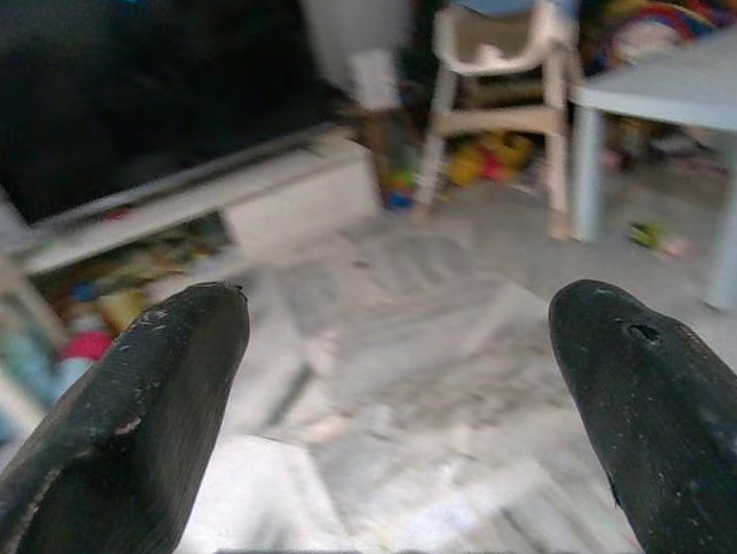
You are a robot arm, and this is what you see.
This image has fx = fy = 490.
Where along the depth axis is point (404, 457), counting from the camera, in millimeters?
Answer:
That's 991 millimeters.
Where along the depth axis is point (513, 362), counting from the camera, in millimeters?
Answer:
That's 1138 millimeters.
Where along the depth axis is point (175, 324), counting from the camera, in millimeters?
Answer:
That's 73 millimeters.
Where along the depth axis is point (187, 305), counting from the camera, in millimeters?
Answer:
That's 79 millimeters.
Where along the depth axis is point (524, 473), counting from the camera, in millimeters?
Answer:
That's 912 millimeters.
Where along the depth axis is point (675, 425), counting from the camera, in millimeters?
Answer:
That's 64 millimeters.
